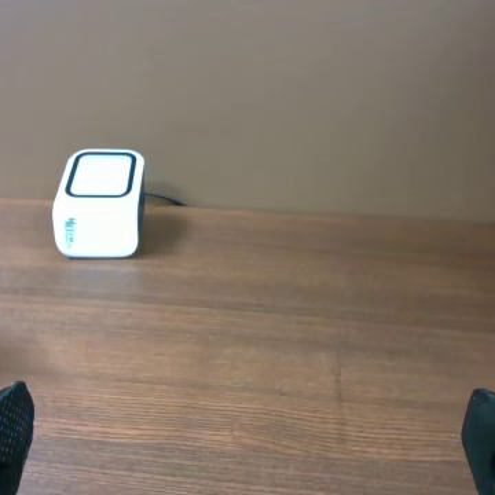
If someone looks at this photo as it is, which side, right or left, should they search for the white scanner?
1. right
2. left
2
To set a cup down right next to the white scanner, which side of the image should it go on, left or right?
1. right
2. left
2
